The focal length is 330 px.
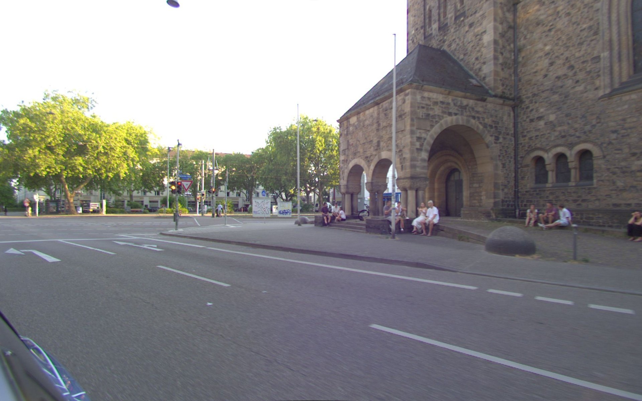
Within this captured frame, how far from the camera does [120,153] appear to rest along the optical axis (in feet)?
182

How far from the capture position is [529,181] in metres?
17.4

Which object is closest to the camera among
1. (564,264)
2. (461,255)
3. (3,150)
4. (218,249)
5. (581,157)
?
(564,264)

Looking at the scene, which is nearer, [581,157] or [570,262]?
[570,262]

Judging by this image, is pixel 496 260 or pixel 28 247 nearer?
pixel 496 260

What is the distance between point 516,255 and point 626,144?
9313 millimetres

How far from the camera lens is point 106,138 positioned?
52355 millimetres

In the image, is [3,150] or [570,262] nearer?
[570,262]

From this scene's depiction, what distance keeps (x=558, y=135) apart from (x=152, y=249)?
60.7ft

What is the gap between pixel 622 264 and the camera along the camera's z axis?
7.88m

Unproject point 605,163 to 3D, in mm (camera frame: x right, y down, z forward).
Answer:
(12406, -1500, 14319)

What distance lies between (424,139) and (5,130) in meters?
72.9

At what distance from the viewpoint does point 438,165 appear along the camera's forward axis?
838 inches

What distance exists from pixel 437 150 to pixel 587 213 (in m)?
8.04

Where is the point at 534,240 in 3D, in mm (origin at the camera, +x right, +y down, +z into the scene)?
(5959, 1100, 9090)

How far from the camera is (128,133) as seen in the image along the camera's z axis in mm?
59470

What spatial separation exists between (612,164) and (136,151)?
62.5 m

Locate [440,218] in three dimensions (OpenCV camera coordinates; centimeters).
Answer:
(515, 77, 1386)

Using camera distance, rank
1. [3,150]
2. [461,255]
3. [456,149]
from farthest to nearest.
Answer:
[3,150]
[456,149]
[461,255]

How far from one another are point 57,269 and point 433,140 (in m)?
14.6

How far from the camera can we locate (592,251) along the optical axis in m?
9.32

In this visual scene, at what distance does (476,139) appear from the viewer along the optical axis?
1738 centimetres

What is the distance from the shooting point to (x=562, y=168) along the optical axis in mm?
16272
